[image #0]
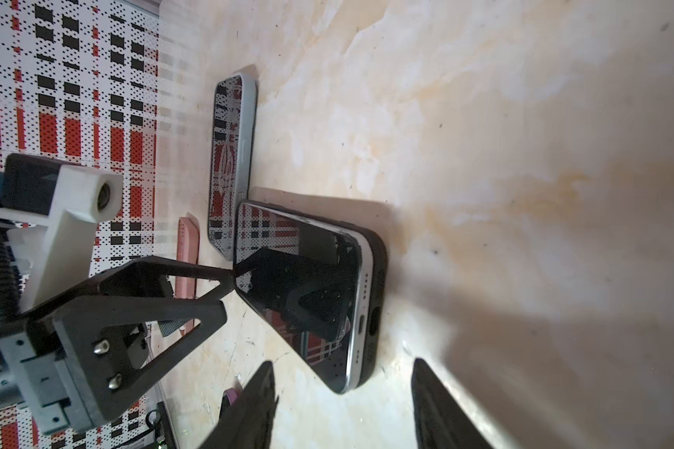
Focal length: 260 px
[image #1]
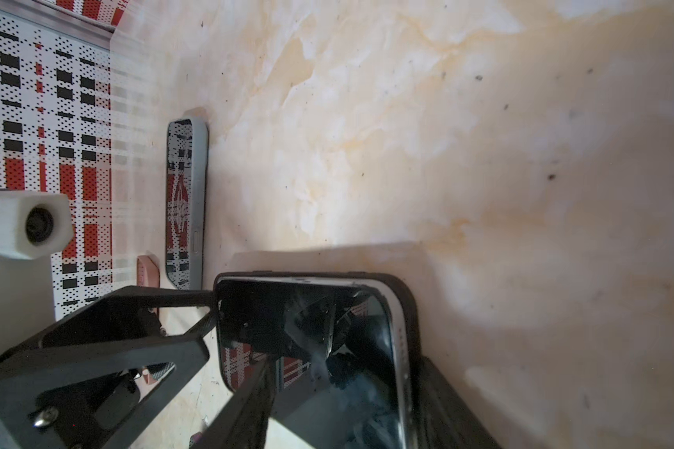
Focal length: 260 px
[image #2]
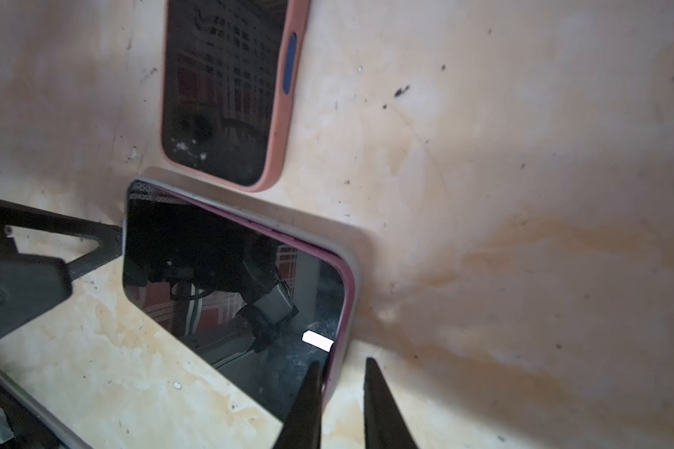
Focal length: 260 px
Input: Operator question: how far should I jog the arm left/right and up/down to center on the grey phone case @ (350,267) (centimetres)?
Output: right 0.6 centimeters / up 2.4 centimeters
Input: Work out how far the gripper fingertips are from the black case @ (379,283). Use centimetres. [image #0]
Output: 4.0 centimeters
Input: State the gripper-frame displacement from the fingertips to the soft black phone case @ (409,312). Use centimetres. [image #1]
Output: right 2.6 centimeters / up 2.0 centimeters / forward 1.0 centimeters
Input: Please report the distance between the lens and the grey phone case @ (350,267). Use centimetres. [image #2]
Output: 11.0 centimeters
